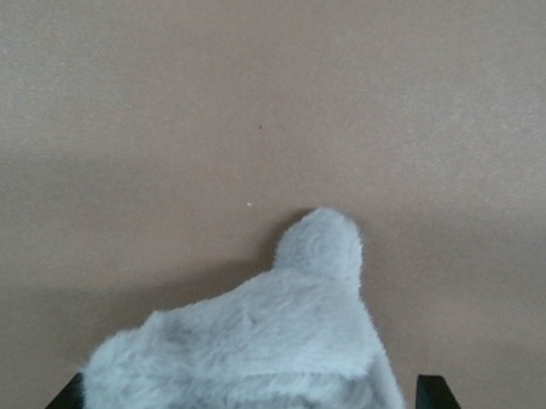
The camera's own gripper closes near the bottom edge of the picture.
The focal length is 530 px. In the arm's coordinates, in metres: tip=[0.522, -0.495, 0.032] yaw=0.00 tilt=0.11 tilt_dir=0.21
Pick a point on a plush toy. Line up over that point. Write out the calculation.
Plush toy: pixel (249, 406)
Spot straight below the gripper: (260, 404)
Error right in the picture ≈ -0.004 m
Error up in the picture ≈ 0.014 m
Picture right, in the arm's axes = (cos(yaw), sin(yaw)) = (cos(0.00), sin(0.00)) = (1.000, 0.000)
Picture up, in the arm's axes = (-sin(yaw), cos(yaw)) = (0.000, 1.000)
Move = error right × picture right + error up × picture up = -0.004 × (1.000, 0.000) + 0.014 × (0.000, 1.000) = (-0.004, 0.014) m
Goal = tip + move = (0.522, -0.495) + (-0.004, 0.014) = (0.518, -0.481) m
Distance to move = √((-0.004)² + 0.014²) = 0.015 m
Lined up to begin with (within 0.02 m)? 0.015 < 0.02, so yes
